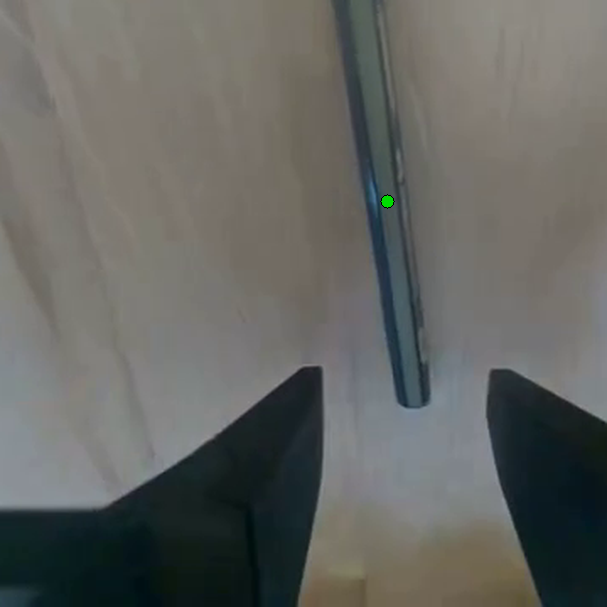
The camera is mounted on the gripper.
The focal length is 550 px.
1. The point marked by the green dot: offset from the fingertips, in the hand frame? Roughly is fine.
Left 1 centimeter; up 4 centimeters; back 0 centimeters
